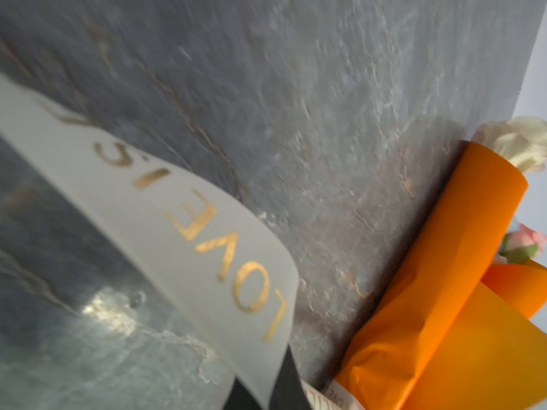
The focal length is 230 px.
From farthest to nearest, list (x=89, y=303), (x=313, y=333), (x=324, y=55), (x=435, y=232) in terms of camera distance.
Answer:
(x=435, y=232) > (x=313, y=333) > (x=324, y=55) > (x=89, y=303)

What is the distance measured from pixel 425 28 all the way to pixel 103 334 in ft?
0.790

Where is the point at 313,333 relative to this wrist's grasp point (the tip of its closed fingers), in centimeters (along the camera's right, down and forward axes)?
(4.0, 5.4, 10.8)

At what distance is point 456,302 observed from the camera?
248 mm

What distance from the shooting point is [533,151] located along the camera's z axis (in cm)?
25.4

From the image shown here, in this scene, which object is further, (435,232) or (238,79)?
(435,232)

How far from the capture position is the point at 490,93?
0.300m

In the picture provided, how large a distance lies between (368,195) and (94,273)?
0.174 metres

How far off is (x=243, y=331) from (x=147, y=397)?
7.3cm

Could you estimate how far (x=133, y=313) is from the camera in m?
0.091

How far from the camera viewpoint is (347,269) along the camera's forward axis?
0.666 feet

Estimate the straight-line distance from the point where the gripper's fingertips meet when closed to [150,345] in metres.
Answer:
0.050

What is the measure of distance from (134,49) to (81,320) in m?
0.087

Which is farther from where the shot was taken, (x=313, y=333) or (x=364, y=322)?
(x=364, y=322)

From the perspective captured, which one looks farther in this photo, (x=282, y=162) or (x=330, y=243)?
(x=330, y=243)

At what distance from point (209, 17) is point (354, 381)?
11.91 inches

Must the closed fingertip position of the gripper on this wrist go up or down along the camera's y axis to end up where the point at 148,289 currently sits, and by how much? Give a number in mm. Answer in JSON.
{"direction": "up", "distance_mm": 17}

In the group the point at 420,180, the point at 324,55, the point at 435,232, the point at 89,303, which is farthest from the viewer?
the point at 435,232

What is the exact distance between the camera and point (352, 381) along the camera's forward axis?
245mm

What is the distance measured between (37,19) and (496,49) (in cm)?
38.6

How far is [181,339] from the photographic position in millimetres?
111

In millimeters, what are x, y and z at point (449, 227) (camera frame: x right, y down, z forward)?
(188, 22, 258)

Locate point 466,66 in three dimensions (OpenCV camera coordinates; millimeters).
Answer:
(180, -122, 225)

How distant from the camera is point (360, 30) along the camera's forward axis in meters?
0.120

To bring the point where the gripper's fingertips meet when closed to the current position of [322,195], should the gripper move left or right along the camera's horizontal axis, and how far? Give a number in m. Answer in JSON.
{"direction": "right", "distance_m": 0.036}

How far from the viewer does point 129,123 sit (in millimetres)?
70

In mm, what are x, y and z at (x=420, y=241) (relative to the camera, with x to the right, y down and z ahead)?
(170, 39, 279)
